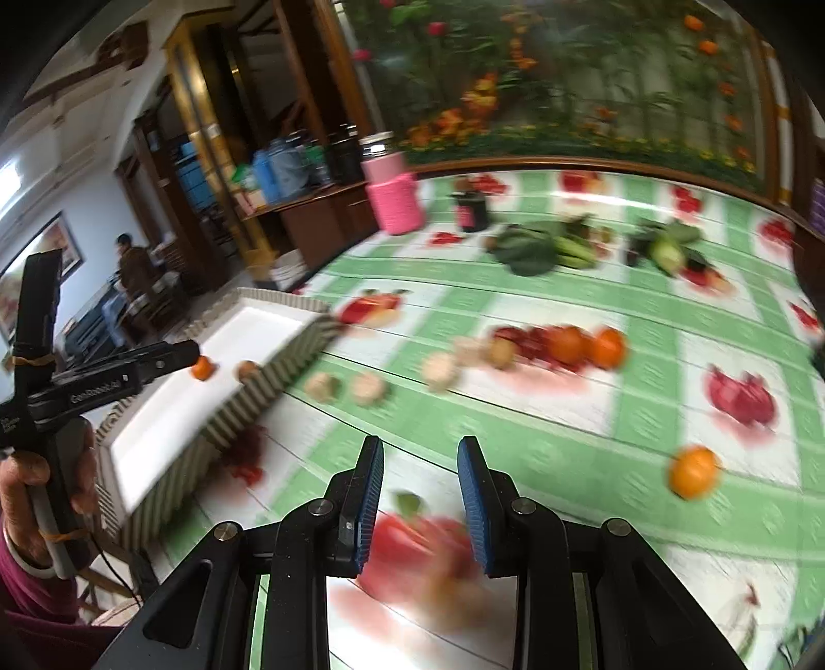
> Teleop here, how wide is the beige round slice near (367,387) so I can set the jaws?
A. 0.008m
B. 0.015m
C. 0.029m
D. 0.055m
C
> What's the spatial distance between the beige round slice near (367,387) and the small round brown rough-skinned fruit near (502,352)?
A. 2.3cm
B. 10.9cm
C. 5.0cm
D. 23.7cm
B
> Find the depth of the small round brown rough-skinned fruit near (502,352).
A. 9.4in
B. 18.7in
A
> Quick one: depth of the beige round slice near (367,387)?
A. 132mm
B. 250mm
B
